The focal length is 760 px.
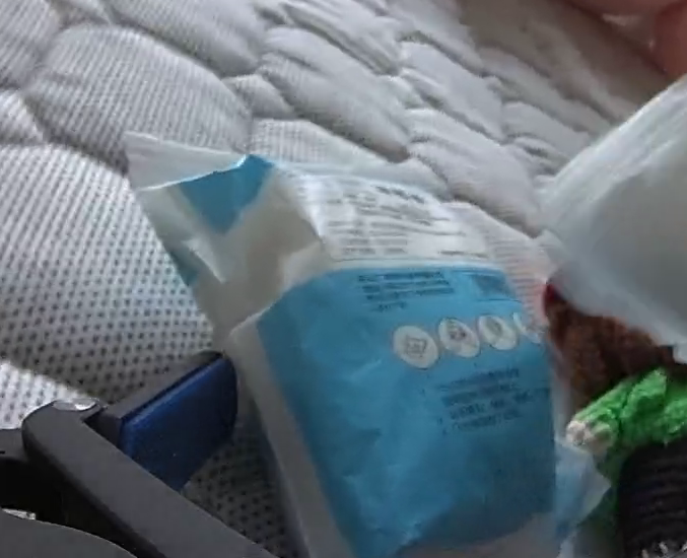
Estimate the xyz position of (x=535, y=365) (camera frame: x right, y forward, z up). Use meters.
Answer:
(0.036, 0.140, -0.017)

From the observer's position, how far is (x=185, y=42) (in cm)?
25.3

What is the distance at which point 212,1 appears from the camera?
283 millimetres

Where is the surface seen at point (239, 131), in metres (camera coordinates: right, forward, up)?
(-0.034, 0.240, 0.046)

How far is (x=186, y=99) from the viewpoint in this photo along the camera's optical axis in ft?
0.764

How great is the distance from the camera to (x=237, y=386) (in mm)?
139

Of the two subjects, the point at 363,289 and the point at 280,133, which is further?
the point at 280,133

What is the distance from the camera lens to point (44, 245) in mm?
163

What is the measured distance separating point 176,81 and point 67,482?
6.94 inches

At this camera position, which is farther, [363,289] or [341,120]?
[341,120]

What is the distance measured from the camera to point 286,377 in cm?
12.9

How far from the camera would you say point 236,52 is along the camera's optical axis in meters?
0.269

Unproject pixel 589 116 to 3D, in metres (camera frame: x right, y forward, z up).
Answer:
(0.161, 0.473, 0.106)

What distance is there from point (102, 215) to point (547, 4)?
54.9cm

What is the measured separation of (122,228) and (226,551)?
0.124 metres

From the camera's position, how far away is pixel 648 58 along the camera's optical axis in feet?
2.372

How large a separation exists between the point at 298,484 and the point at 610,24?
725 millimetres

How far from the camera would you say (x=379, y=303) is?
0.132 metres

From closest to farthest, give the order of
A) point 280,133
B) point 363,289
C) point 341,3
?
point 363,289 → point 280,133 → point 341,3

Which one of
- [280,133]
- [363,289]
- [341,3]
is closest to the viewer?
[363,289]

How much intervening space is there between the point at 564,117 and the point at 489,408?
351 mm

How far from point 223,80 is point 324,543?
17.5 cm
